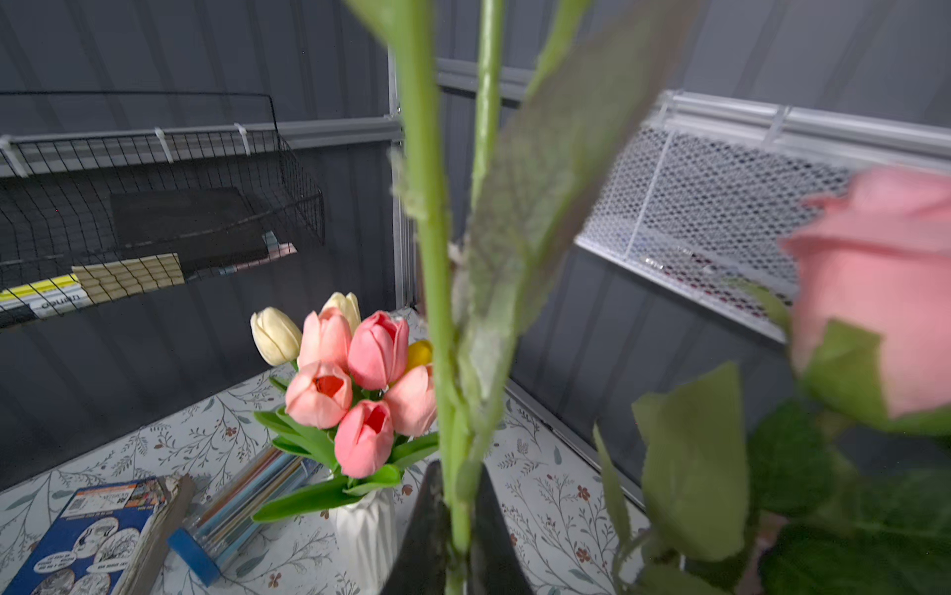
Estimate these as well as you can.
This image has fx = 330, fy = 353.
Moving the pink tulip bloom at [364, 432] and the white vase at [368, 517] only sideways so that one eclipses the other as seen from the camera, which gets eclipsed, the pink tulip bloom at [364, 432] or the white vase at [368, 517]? the white vase
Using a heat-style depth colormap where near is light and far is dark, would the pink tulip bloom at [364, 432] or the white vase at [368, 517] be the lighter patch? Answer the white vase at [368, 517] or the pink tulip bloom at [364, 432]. the pink tulip bloom
